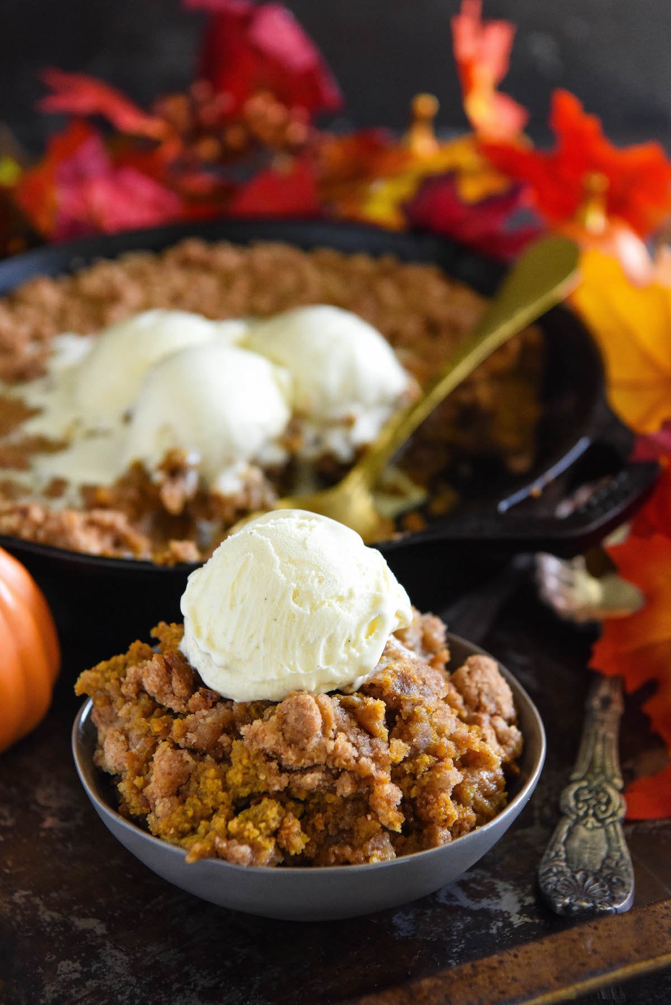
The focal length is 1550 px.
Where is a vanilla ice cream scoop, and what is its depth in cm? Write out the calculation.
Location: (290, 608)
Edges: (185, 634), (398, 584)
Span in the image = sqrt((398 - 185)^2 + (634 - 584)^2) = 219 px
True span ≈ 5.8 cm
Distance from the camera = focal length * true span / span in the image = 1550 * 5.8 / 219 = 41.1 cm
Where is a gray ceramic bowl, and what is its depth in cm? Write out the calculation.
Location: (314, 880)
Edges: (137, 856), (519, 812)
Span in the image = sqrt((519 - 137)^2 + (856 - 812)^2) = 385 px
True span ≈ 9.9 cm
Distance from the camera = focal length * true span / span in the image = 1550 * 9.9 / 385 = 39.9 cm
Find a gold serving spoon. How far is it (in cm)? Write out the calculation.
Location: (469, 355)
Edges: (245, 521), (571, 243)
Span in the image = sqrt((571 - 245)^2 + (521 - 243)^2) = 428 px
True span ≈ 16.6 cm
Distance from the camera = focal length * true span / span in the image = 1550 * 16.6 / 428 = 60.1 cm
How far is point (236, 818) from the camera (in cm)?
39.4
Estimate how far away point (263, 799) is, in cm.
39.7
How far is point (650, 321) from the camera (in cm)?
59.9
